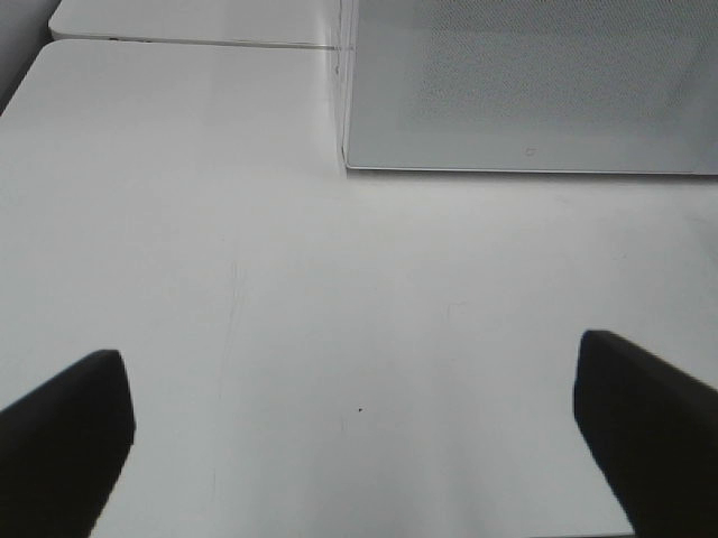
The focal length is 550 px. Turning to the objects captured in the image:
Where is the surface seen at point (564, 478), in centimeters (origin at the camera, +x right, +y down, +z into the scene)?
(12.2, 13.7, 32.8)

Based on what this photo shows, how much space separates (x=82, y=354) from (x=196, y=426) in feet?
0.31

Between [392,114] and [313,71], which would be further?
[313,71]

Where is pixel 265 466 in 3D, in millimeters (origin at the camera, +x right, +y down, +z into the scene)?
(-54, 131, 328)

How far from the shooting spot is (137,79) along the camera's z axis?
0.59 metres

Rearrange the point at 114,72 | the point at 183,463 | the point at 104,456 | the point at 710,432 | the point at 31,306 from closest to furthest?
the point at 710,432 < the point at 104,456 < the point at 183,463 < the point at 31,306 < the point at 114,72

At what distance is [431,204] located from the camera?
0.47 m

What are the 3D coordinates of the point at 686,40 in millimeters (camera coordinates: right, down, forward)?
(226, -140, 385)

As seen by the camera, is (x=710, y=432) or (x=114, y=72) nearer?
(x=710, y=432)

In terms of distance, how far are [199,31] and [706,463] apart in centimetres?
68.0

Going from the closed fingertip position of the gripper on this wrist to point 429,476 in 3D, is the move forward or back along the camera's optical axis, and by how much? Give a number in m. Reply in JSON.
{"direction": "forward", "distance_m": 0.205}

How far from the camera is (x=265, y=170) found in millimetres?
498

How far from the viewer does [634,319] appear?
39.9cm

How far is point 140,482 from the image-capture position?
1.048 feet

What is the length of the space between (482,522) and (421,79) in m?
0.29

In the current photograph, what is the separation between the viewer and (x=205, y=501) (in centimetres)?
31.4

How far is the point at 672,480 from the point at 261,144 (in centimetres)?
47.3

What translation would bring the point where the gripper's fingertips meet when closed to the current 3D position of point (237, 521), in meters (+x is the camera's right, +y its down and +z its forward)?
(-0.066, 0.121, 0.187)

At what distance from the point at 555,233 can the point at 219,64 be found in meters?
0.40

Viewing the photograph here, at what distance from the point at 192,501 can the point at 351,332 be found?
0.468 ft

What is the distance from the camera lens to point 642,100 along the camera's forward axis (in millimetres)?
422

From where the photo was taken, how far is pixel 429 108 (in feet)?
1.38

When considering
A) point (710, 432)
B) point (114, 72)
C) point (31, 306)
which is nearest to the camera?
point (710, 432)

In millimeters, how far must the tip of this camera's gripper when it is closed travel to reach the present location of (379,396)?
247

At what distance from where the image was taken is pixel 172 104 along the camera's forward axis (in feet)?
1.84

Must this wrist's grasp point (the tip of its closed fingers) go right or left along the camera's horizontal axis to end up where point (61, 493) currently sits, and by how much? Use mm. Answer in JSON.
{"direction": "left", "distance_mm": 50}

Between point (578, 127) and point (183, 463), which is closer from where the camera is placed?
point (183, 463)
